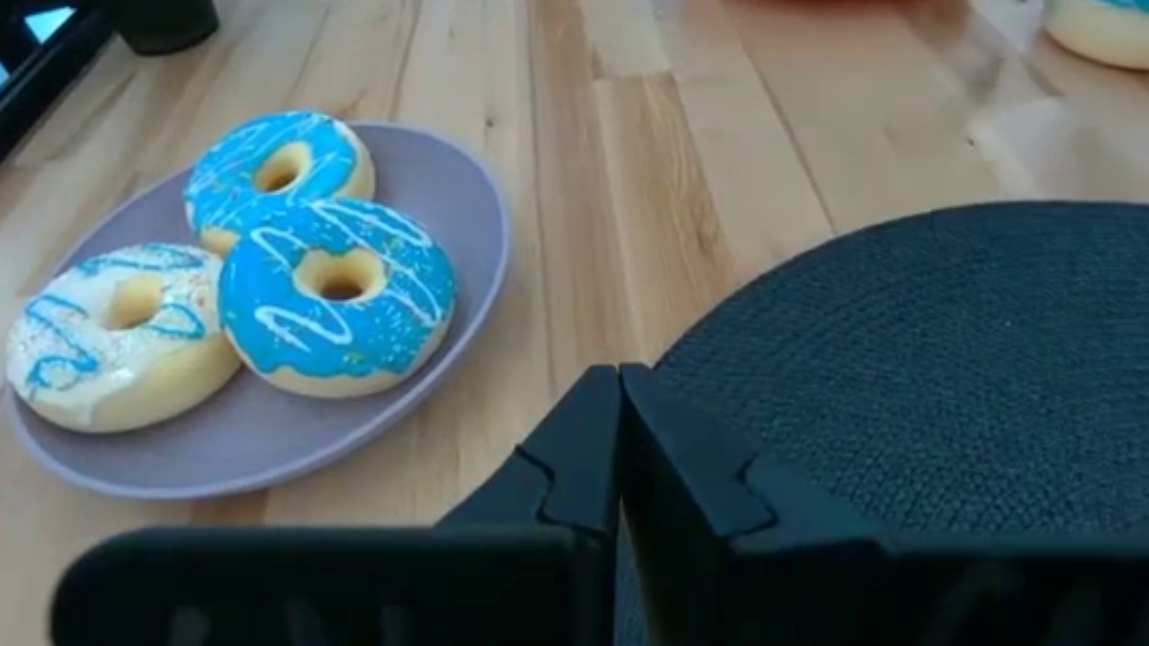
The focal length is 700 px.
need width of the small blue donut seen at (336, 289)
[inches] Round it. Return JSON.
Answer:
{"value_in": 3}
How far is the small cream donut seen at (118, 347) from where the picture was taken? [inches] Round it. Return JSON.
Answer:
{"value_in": 9}
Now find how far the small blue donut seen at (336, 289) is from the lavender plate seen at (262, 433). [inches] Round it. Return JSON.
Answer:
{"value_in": 2}
